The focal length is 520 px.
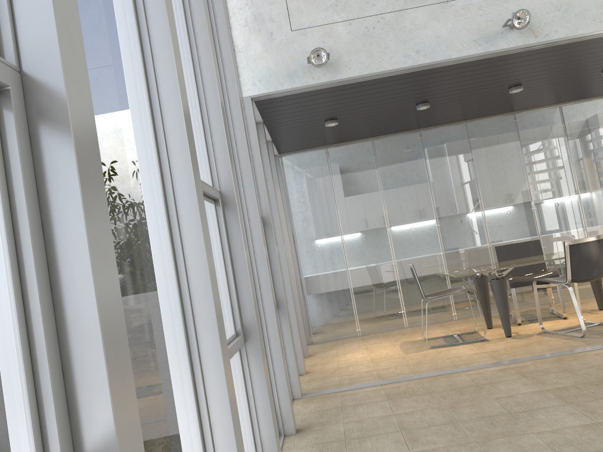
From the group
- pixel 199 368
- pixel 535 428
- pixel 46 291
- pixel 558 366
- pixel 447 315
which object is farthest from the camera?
pixel 447 315

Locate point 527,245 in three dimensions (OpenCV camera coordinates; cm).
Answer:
(286, 24, 661)

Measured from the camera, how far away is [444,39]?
4625 mm

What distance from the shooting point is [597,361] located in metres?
4.09

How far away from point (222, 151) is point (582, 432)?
2.46 m

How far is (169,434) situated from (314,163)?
6.09 metres

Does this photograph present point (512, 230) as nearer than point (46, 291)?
No

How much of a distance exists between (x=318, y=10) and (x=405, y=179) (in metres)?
3.21

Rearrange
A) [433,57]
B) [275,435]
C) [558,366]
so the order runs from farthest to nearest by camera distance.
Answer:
[433,57] > [558,366] > [275,435]

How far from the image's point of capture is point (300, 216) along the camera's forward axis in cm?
738

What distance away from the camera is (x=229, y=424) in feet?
5.95

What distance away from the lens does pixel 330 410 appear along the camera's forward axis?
4.01 metres

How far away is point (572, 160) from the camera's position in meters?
7.26

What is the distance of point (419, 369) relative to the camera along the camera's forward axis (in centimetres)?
478

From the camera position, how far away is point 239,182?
3.70 metres

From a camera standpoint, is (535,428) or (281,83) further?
(281,83)

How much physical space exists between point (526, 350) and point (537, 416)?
1.78m

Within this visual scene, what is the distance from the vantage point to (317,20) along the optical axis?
469 cm

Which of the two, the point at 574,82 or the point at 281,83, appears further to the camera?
the point at 574,82

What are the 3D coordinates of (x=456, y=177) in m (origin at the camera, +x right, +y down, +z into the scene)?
(2.16, -0.68, 7.30)

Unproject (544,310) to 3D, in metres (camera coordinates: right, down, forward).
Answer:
(3.14, 1.09, 6.74)

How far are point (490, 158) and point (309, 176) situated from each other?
2539 mm

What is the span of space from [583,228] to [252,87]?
5.17 m
